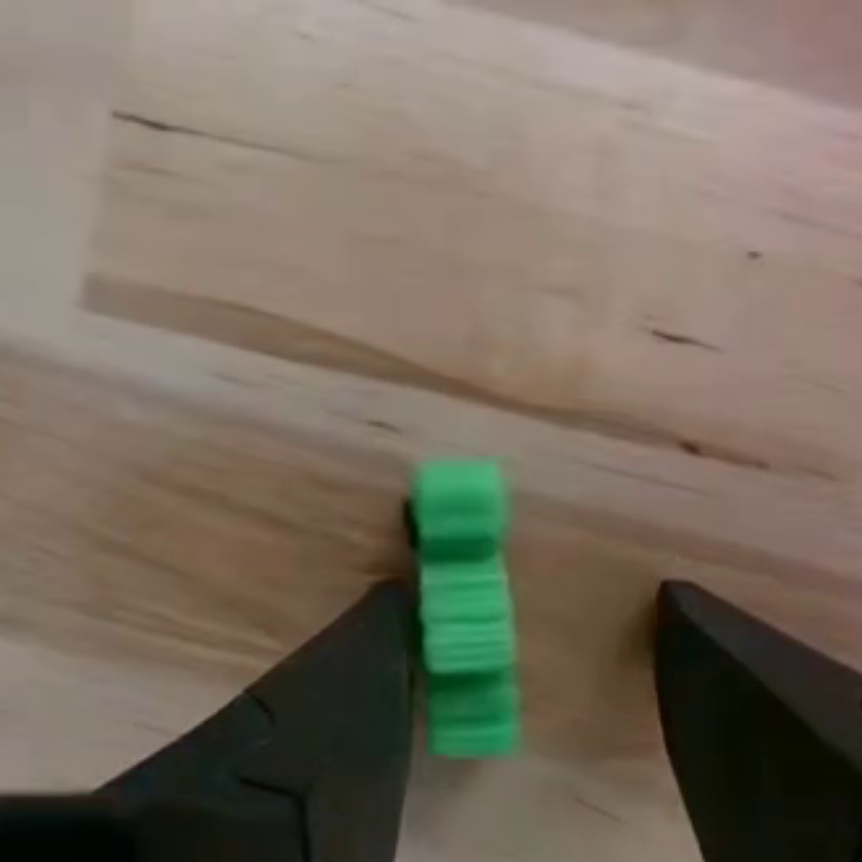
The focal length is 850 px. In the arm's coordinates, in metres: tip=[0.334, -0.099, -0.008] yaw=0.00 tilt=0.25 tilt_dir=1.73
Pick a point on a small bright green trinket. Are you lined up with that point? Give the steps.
Small bright green trinket: at (462, 603)
Spot straight below the gripper: (546, 615)
Gap right in the image ~ -0.010 m
Gap up in the image ~ 0.004 m
Image right, in the arm's axes = (cos(yaw), sin(yaw)) = (cos(0.00), sin(0.00)) = (1.000, 0.000)
Image up, in the arm's axes = (-sin(yaw), cos(yaw)) = (0.000, 1.000)
Move = gap right * image right + gap up * image up = -0.010 * (1.000, 0.000) + 0.004 * (0.000, 1.000) = (-0.010, 0.004) m
Target = tip + move = (0.334, -0.099) + (-0.010, 0.004) = (0.324, -0.095) m
Length of the move = sqrt((-0.010)**2 + 0.004**2) = 0.011 m
Lined up (within 0.02 m)? 0.011 < 0.02, so yes
